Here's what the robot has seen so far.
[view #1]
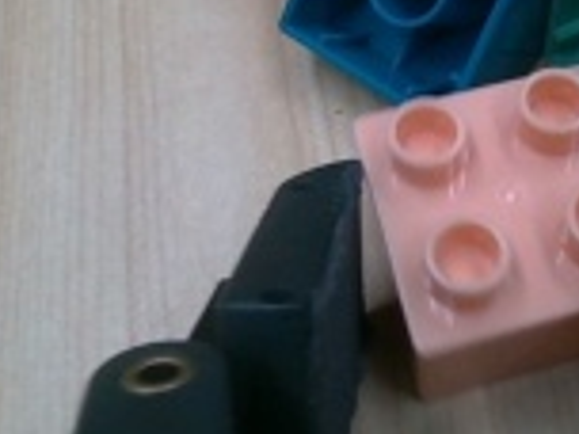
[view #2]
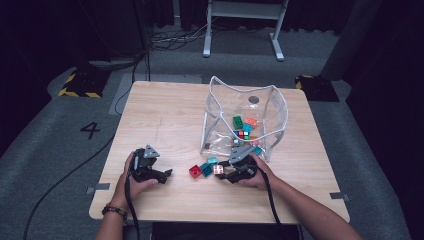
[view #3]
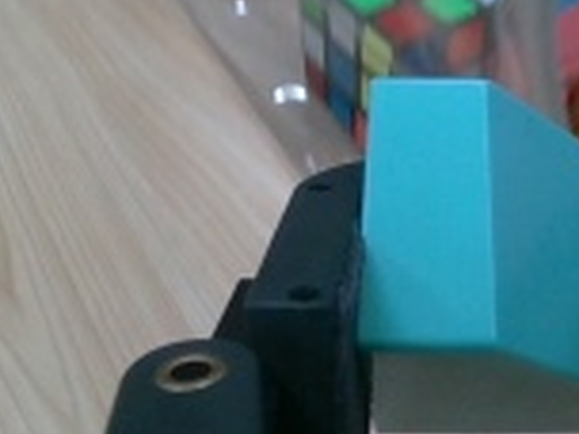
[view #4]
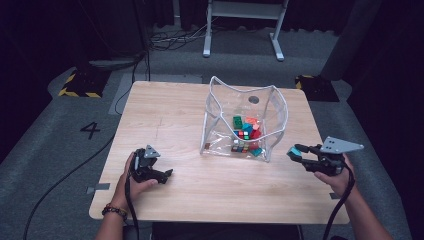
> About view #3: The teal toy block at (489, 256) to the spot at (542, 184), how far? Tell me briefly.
I get 1.6 centimeters.
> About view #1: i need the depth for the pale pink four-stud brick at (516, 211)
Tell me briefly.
The camera is 8.3 centimeters from the pale pink four-stud brick at (516, 211).
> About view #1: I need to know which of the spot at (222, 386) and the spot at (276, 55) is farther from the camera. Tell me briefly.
the spot at (276, 55)
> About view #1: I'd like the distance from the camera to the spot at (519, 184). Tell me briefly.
Its depth is about 8.4 centimeters.
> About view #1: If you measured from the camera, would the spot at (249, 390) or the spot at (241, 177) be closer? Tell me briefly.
The spot at (249, 390) is closer to the camera.
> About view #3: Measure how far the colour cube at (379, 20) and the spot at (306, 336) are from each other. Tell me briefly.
The distance is about 19.4 centimeters.
